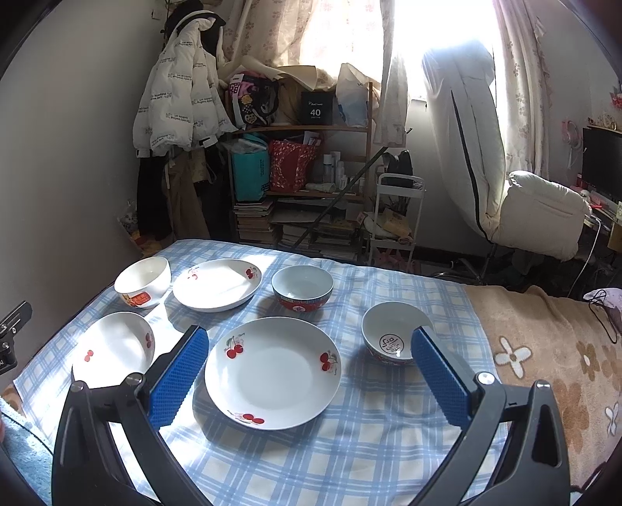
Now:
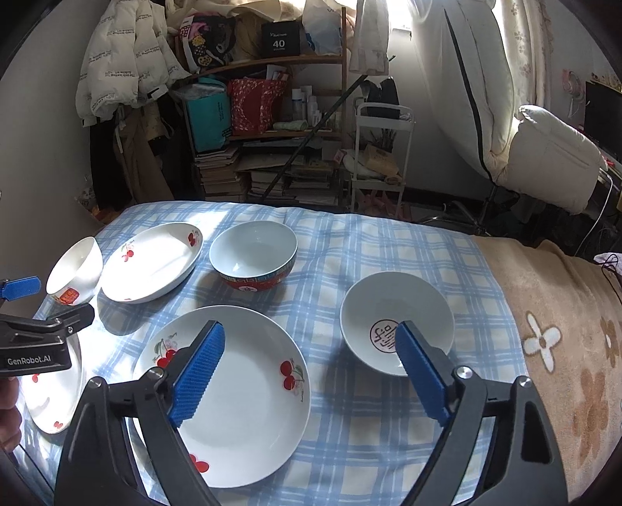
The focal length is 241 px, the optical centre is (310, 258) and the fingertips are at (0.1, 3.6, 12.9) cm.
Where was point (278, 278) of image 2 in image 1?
[320, 304]
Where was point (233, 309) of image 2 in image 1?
[289, 319]
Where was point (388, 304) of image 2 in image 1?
[392, 324]
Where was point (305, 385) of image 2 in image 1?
[338, 365]
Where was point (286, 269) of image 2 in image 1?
[326, 297]
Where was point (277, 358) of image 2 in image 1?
[318, 351]
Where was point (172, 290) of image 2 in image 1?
[237, 307]
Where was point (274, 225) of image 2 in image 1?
[316, 269]
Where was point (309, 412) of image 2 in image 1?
[338, 386]
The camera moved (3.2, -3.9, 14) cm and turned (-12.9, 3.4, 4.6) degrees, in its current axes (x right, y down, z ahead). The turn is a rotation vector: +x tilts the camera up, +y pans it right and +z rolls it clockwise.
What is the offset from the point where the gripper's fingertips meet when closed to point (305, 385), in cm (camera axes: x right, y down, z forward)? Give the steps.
Match in image 1: (338, 365)
Lens distortion: large, but it has little effect on this depth
Without the rotation = (338, 365) rotated by (12.9, -3.4, -4.6) degrees = (328, 303)
Parallax in y = 303 - 385 = -82 px
Pixels from centre = 303 - 258 = 45 px
Depth = (focal length × move down - pixels from centre × move ahead) / parallax = (241 × (-3.9) - 45 × 14) / (-82) = (-939.9 - 630) / (-82) = -1569.9 / (-82) = 19.1 cm
Right of the camera ≈ -0.4 cm
Down from the camera ≈ 11.3 cm
Offset = (right, down, depth) - fingertips = (-0.4, 11.3, 19.1) - (0.1, 3.6, 12.9) = (-0.5, 7.7, 6.2) cm
Between the fingers? no
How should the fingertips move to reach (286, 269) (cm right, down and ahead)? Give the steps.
Match in image 1: (326, 297)
Lens distortion: small
Without the rotation = (326, 297) rotated by (12.9, -3.4, -4.6) degrees = (312, 242)
Parallax in y = 242 - 269 = -27 px
Pixels from centre = 242 - 258 = -16 px
Depth = (focal length × move down - pixels from centre × move ahead) / parallax = (241 × (-3.9) - (-16) × 14) / (-27) = (-939.9 - (-224)) / (-27) = -715.9 / (-27) = 26.5 cm
Right of the camera = (x - centre x) × depth / focal length = (286 - 310) × 26.5 / 241 = -2.6 cm
Down from the camera = (y - centre y) × depth / focal length = (269 - 258) × 26.5 / 241 = 1.2 cm
Offset = (right, down, depth) - fingertips = (-2.6, 1.2, 26.5) - (0.1, 3.6, 12.9) = (-2.7, -2.4, 13.6) cm
Between the fingers? no
